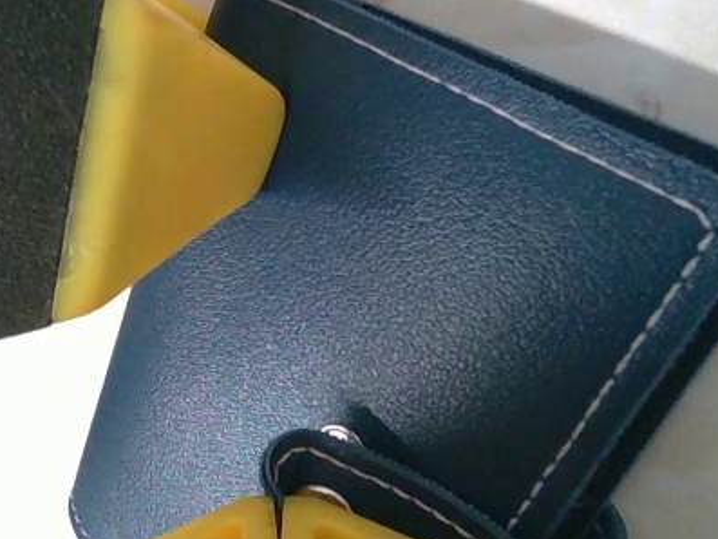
> How far is point (103, 518) located from point (422, 237) in m?
Roughly 0.082 meters
> What's the distance from my viewpoint to point (9, 472) in m?
Roughly 0.177 meters
> What's the depth of point (103, 518) in this frame in m?
Roughly 0.126 meters
> What's the camera's distance to point (40, 254) in m?
Roughly 0.069 meters
> the depth at point (76, 378) in m?
Roughly 0.153 meters
> Which one is more in the foreground, point (422, 237) or point (207, 328)?
Point (422, 237)
> From the camera, how far is point (290, 161) in m?
Roughly 0.097 meters
> What's the spatial distance between point (76, 378) and point (9, 472) in m?
Roughly 0.047 meters
